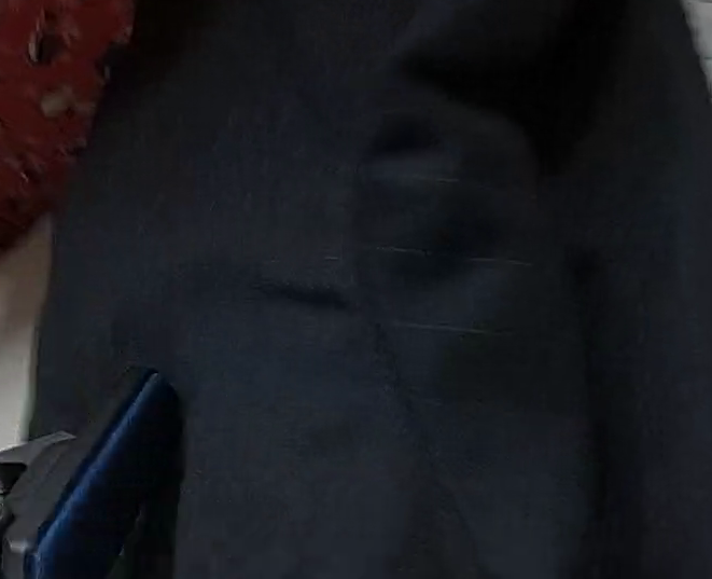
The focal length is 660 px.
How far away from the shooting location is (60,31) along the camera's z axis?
328 mm

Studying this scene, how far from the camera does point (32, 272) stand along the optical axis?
20.33 inches

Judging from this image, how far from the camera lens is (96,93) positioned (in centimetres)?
37.8

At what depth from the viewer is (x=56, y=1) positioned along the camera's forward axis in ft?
1.003

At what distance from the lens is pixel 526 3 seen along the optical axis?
13.1 cm

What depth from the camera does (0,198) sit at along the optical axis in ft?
1.745

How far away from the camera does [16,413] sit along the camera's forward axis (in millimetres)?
427

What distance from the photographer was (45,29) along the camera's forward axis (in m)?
0.328

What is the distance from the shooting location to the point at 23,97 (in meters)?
0.390
